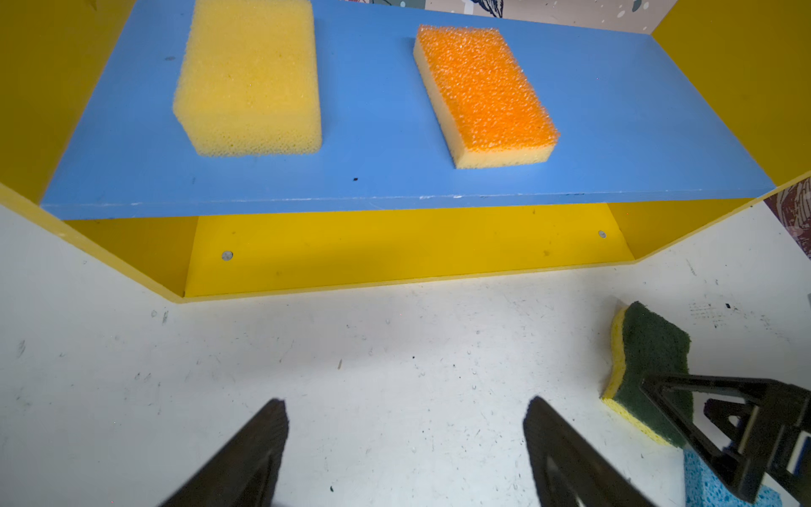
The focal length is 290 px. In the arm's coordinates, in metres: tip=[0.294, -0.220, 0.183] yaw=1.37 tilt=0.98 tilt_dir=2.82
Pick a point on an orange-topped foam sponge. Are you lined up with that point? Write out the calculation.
Orange-topped foam sponge: at (496, 125)
Spot straight below the gripper: (368, 412)
Gap right in the picture ≈ 0.061 m
Gap up in the picture ≈ 0.147 m
Picture right, in the arm's axes = (cos(yaw), sin(yaw)) = (cos(1.37), sin(1.37)) = (0.199, 0.980)
Picture up, in the arm's axes = (-sin(yaw), cos(yaw)) = (-0.980, 0.199)
Move = gap right · picture right + gap up · picture up = 0.061 · (0.199, 0.980) + 0.147 · (-0.980, 0.199) = (-0.132, 0.089) m
New position = tip + move = (0.294, -0.220) + (-0.132, 0.089) = (0.162, -0.131) m
Distance to move = √((-0.132)² + 0.089²) = 0.159 m
Lined up (within 0.02 m)? 0.159 ≥ 0.02, so no
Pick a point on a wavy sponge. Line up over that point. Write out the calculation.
Wavy sponge: at (246, 108)
Spot straight below the gripper: (368, 412)
Gap right in the picture ≈ -0.081 m
Gap up in the picture ≈ 0.126 m
Picture right, in the arm's axes = (cos(yaw), sin(yaw)) = (cos(1.37), sin(1.37)) = (0.199, 0.980)
Picture up, in the arm's axes = (-sin(yaw), cos(yaw)) = (-0.980, 0.199)
Move = gap right · picture right + gap up · picture up = -0.081 · (0.199, 0.980) + 0.126 · (-0.980, 0.199) = (-0.140, -0.054) m
New position = tip + move = (0.294, -0.220) + (-0.140, -0.054) = (0.154, -0.274) m
Distance to move = √((-0.140)² + (-0.054)²) = 0.150 m
Lined up before the move (within 0.02 m)? 0.150 ≥ 0.02, so no
